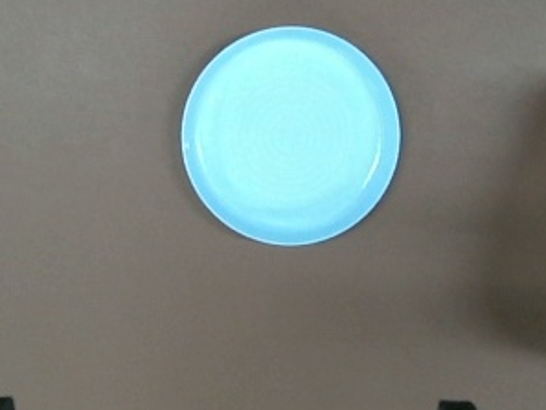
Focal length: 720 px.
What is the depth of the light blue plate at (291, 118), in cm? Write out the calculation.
True size ≈ 18.5 cm
Opposite edges: (291, 28), (291, 245)
Size in the image = 245 - 28 = 217 px
Distance = focal length × true size / size in the image = 720 × 18.5 / 217 = 61.4 cm
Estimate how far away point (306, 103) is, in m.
0.617
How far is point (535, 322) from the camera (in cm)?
65.0
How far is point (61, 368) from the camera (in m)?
0.631
